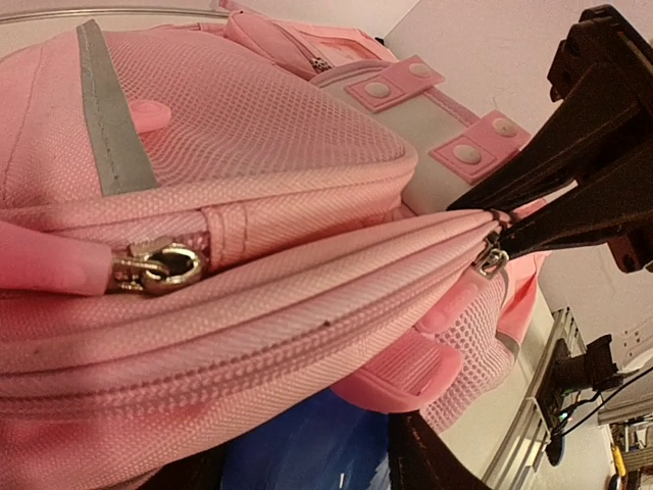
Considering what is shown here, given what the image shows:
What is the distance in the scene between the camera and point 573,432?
1.532 ft

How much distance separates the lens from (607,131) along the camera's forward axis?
78mm

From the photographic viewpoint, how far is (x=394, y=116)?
0.161m

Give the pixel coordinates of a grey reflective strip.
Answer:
(107, 123)

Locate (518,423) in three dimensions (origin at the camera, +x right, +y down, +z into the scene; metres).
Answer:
(0.285, 0.261, 0.388)

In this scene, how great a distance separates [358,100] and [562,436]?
62.5cm

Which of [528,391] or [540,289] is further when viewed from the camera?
[540,289]

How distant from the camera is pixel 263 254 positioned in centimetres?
6.7

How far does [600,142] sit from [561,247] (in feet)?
0.169

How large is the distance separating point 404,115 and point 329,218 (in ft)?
0.357

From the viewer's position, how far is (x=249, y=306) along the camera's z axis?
0.055 meters

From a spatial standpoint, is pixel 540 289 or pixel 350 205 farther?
pixel 540 289

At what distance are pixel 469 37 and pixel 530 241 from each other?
722 millimetres

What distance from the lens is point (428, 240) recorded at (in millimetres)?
80

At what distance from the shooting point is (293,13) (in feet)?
1.763

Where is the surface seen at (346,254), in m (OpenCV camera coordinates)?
(0.006, 0.003, 0.068)

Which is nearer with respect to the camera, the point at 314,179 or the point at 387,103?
the point at 314,179

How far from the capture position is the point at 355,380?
0.083 meters
